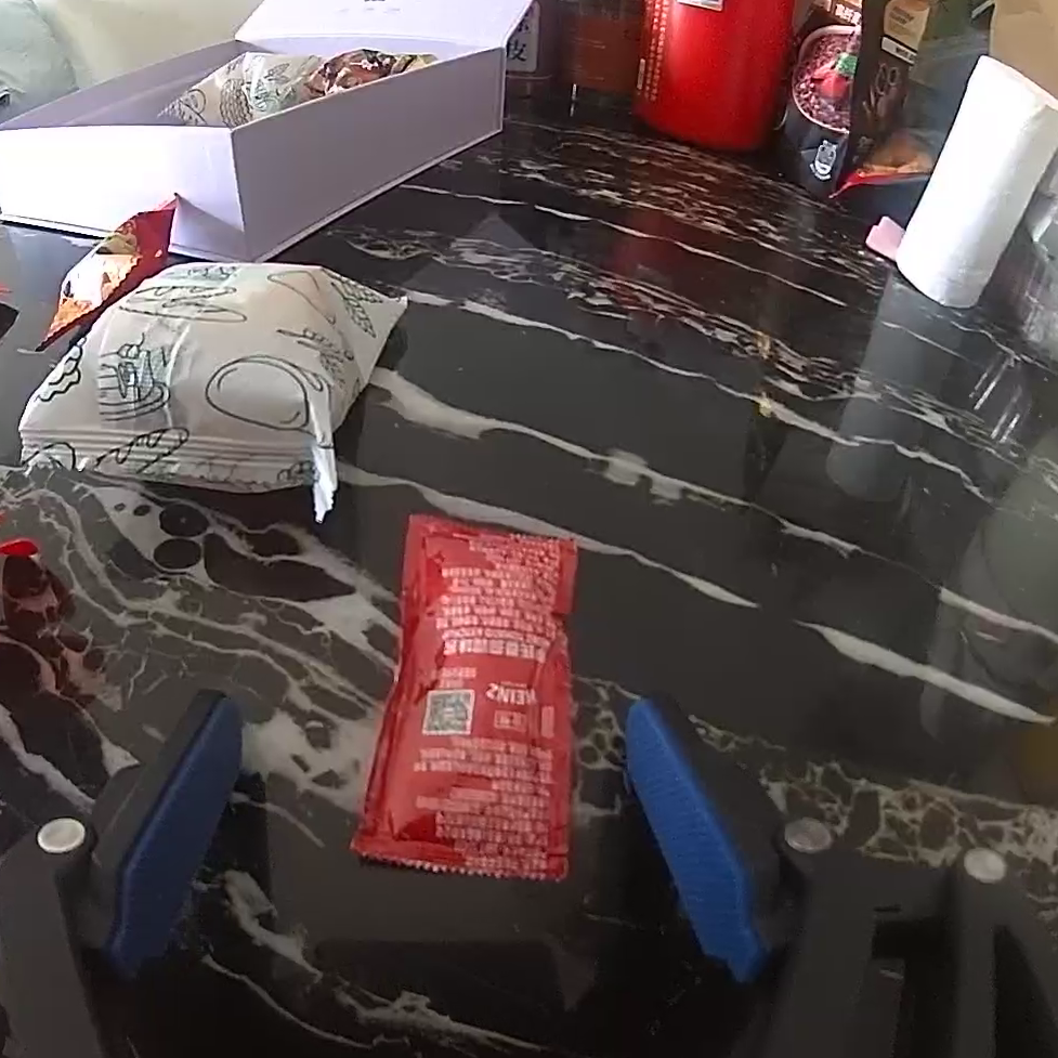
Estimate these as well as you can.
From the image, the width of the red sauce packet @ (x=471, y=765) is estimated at 36 mm.
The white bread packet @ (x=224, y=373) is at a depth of 132 mm.
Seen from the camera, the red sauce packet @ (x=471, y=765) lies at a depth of 117 mm.
